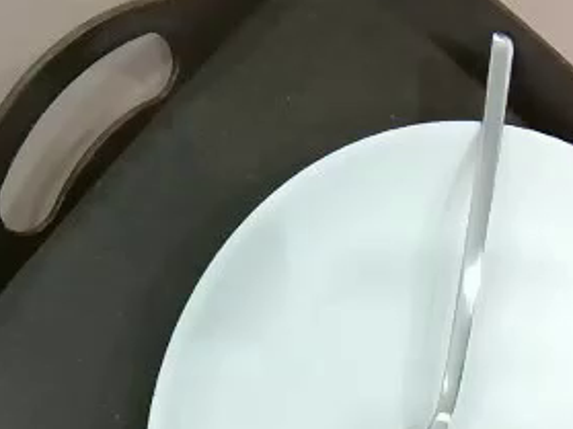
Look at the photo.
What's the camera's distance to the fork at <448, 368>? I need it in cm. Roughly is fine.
24 cm

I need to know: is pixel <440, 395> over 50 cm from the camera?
no

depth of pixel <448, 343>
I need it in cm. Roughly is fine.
25 cm

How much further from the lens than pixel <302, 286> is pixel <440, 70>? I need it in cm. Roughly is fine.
6 cm

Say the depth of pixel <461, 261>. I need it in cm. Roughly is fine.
25 cm

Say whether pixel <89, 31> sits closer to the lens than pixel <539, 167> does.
yes

